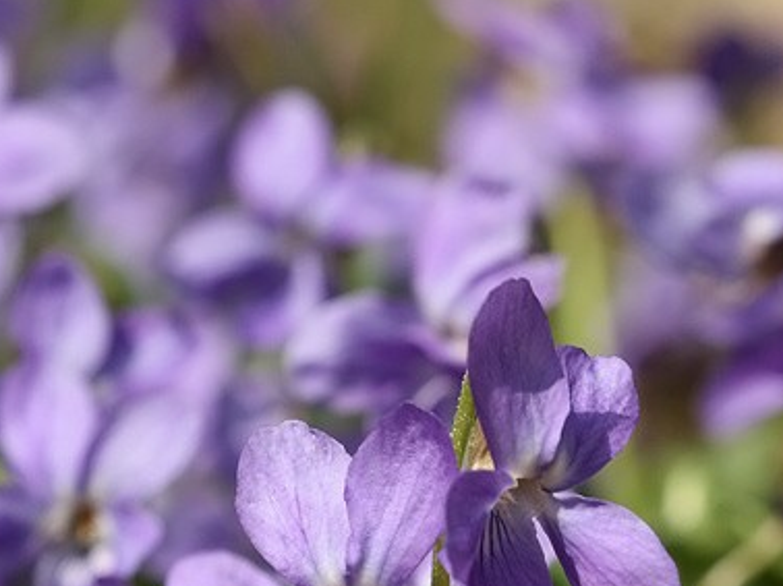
### Range to the dark purple flower located at (539, 483)? No need to be exact.
19 cm

